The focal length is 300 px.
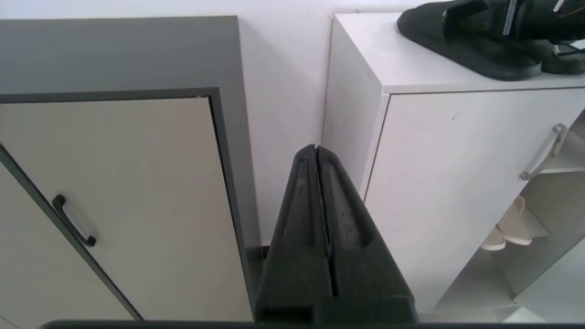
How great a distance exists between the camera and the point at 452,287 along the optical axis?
0.746 m

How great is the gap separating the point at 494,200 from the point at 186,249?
46.8 cm

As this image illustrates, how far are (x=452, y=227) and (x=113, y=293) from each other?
1.930 feet

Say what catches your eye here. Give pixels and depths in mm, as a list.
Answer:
- white slippers (510, 228): 618 mm
- door handle (551, 153): 369 mm

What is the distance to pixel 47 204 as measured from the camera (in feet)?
1.224

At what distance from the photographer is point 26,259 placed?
0.443m

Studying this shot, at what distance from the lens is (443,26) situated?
1.098 ft

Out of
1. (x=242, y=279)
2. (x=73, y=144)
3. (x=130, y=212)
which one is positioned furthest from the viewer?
(x=242, y=279)

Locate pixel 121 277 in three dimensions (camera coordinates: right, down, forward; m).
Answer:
(-0.284, 0.182, 0.499)

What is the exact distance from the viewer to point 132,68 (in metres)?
0.315

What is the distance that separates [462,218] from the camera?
45.7cm

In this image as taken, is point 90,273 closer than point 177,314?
Yes

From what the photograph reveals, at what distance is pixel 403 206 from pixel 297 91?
298 millimetres

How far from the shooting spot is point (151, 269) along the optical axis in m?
0.489

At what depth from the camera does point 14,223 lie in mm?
390

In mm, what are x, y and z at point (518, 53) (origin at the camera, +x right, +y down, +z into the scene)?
(237, -120, 307)

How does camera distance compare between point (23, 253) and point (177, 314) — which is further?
point (177, 314)

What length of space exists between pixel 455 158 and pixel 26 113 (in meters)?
0.470
